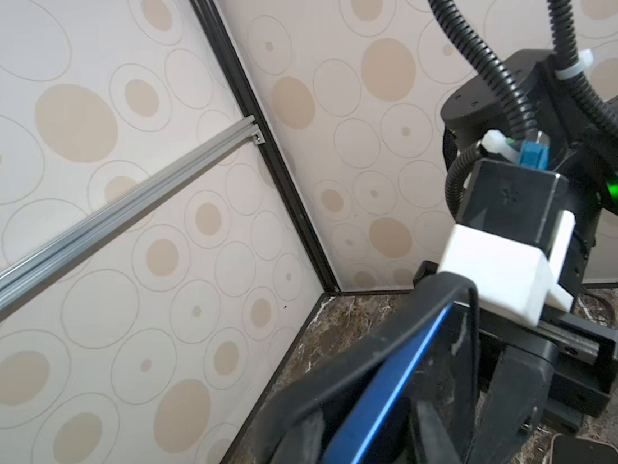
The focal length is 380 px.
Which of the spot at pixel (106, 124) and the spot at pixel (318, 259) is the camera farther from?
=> the spot at pixel (318, 259)
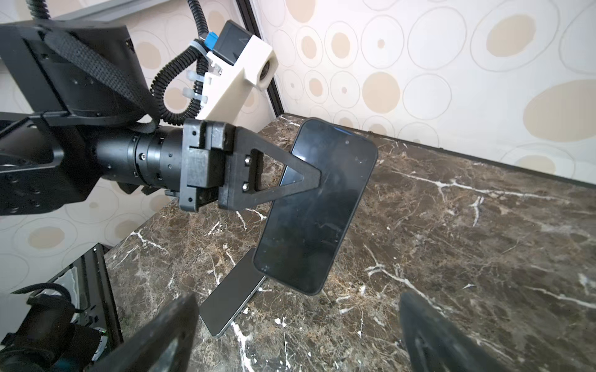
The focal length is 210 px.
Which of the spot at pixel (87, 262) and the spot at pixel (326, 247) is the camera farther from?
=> the spot at pixel (87, 262)
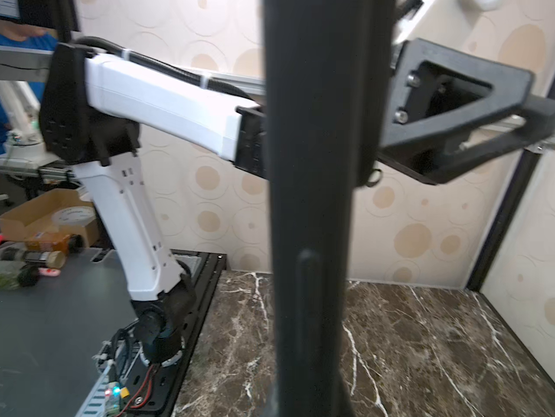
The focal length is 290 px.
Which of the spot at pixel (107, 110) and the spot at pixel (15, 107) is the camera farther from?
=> the spot at pixel (15, 107)
